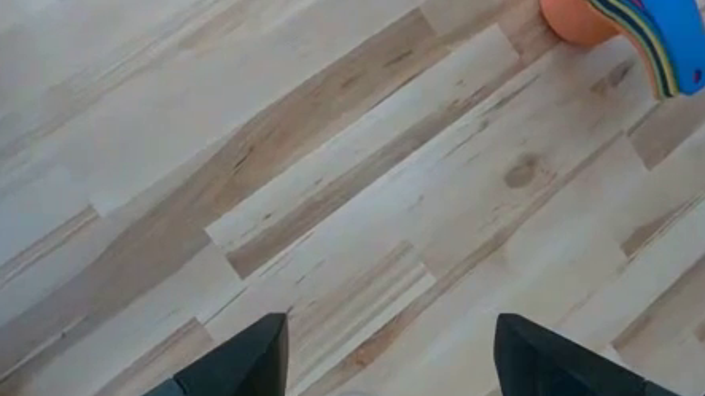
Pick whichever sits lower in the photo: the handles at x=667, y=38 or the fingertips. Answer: The fingertips are lower in the photo.
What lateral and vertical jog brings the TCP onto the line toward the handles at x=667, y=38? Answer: The offset is 21.1 cm to the right and 7.2 cm up.
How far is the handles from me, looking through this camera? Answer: About 36.0 cm from the camera.
